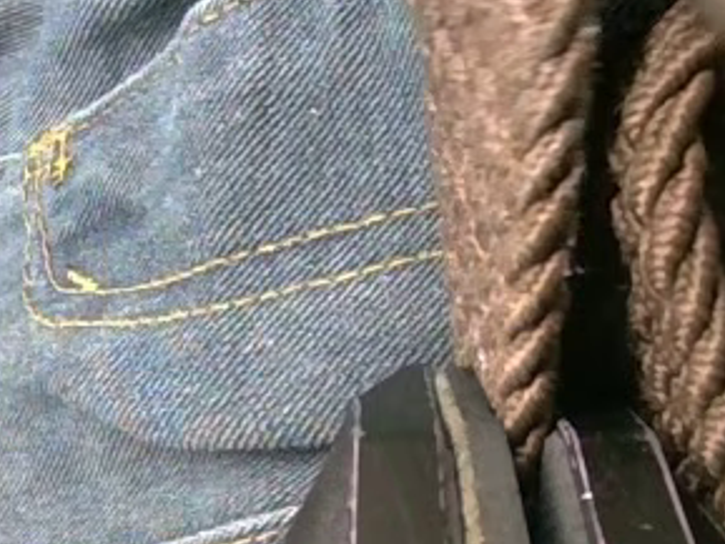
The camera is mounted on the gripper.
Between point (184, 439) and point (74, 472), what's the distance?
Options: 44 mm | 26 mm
26 mm
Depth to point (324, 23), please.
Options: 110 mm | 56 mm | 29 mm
110 mm
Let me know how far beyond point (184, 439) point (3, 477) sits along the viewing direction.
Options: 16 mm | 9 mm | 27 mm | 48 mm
27 mm
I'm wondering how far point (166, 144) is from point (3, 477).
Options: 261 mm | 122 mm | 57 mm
57 mm
